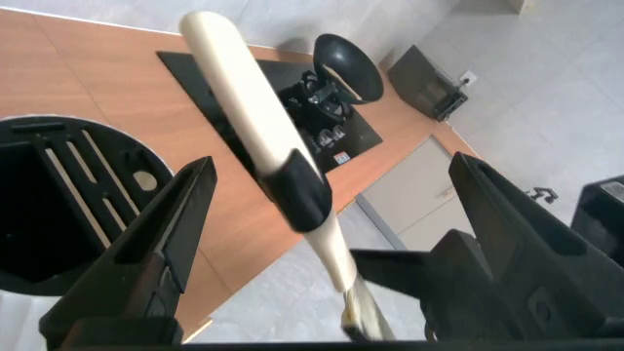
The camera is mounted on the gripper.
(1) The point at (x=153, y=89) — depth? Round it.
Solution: That's 55cm.
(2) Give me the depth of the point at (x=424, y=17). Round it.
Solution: Depth: 153cm.
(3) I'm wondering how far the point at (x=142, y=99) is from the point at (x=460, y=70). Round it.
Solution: Approximately 168cm.
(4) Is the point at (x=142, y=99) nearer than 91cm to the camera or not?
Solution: Yes.
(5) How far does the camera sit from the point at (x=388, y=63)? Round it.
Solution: Estimated at 171cm.
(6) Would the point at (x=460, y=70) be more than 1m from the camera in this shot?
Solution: Yes.
